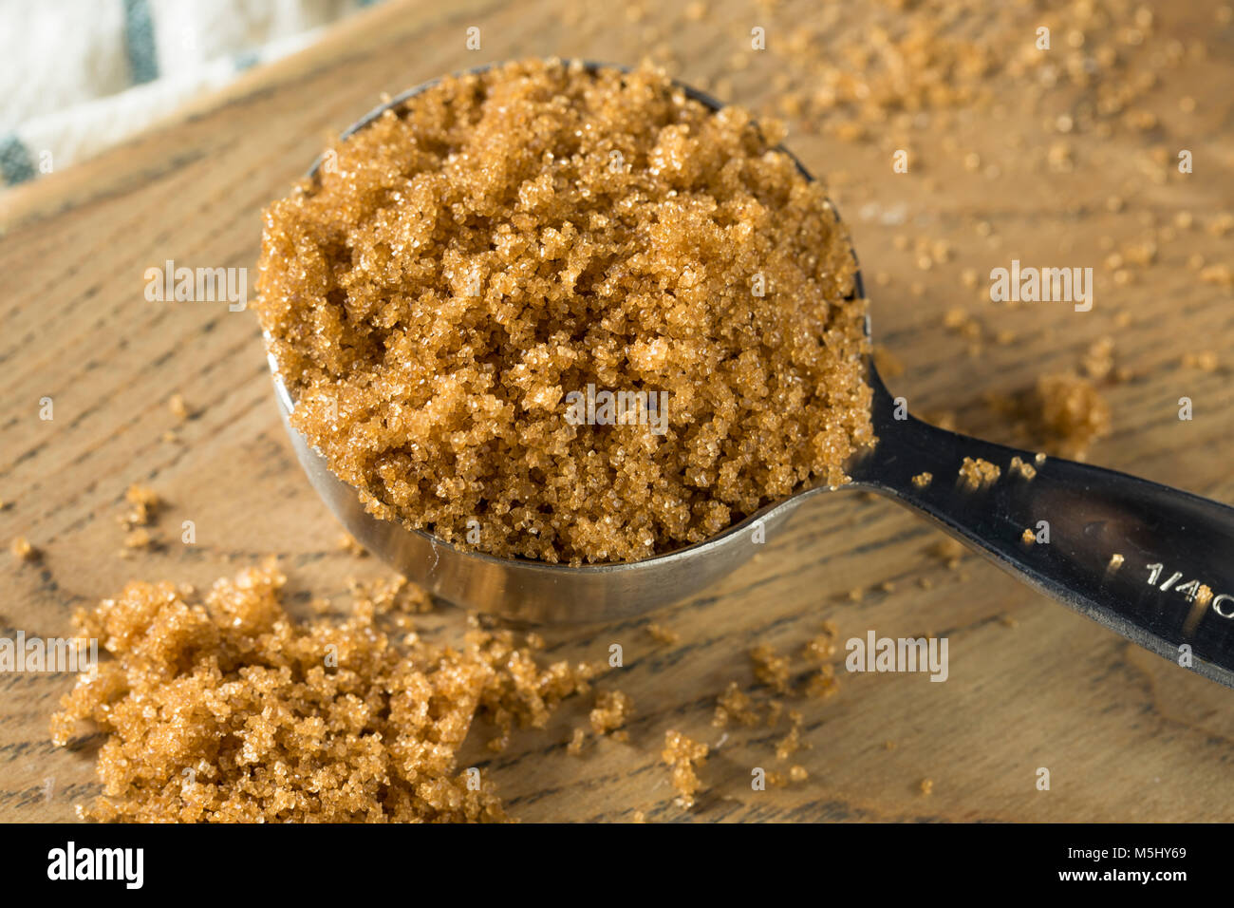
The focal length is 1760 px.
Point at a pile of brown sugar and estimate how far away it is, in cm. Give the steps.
Position in the image: (562, 308)
Edges: (260, 274), (863, 352)
Size in the image = √((863 − 260)² + (352 − 274)²) = 608 px
Actual size ≈ 6.0 cm
Distance = focal length × actual size ÷ size in the image = 1760 × 6.0 ÷ 608 = 17.4 cm
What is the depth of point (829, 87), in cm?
22.8
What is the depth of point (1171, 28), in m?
0.24
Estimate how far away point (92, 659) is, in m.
0.19
